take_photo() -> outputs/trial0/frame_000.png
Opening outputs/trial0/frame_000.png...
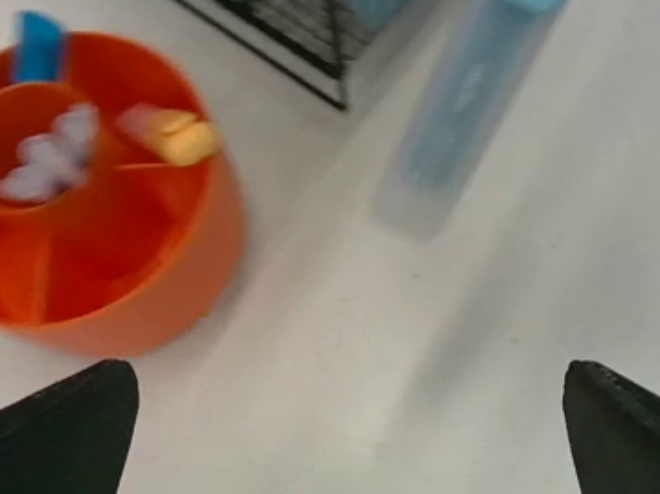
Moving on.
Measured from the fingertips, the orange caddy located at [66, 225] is 8 in away.
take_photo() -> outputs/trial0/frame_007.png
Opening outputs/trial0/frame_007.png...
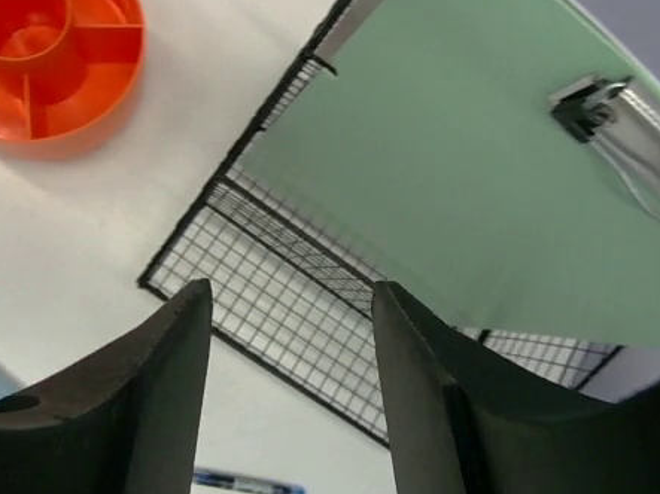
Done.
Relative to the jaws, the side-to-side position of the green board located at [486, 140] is 3 in right.
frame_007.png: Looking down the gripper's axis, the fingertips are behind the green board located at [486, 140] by 3 in.
